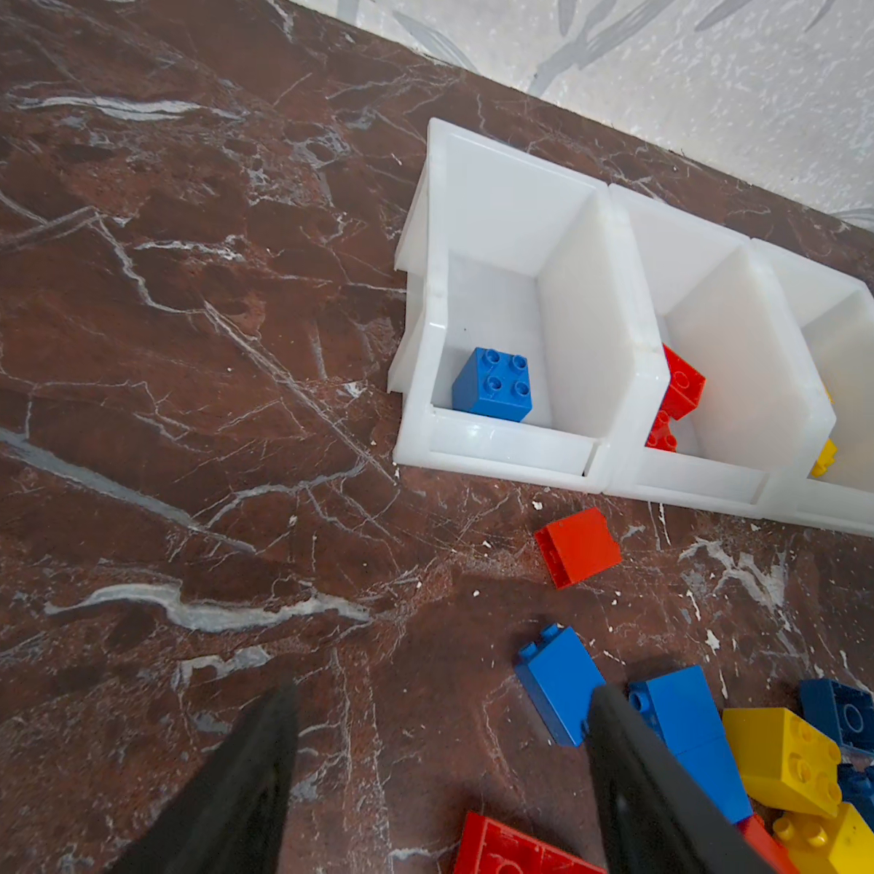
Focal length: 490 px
> For the next grasp on the blue brick at (x=557, y=671), shift left or shift right? Tell me briefly.
Right, as far as I can tell.
> To center the yellow lego at (x=786, y=754) on the gripper's axis, what sideways and vertical motion is required, in inches? Answer in a sentence.
Jog 6.4 inches to the right and 5.5 inches down.
> Figure out the distance from the fingertips to the red lego at (x=577, y=544). Report lengths in inches. Answer in a sentence.
I'd put it at 7.5 inches.
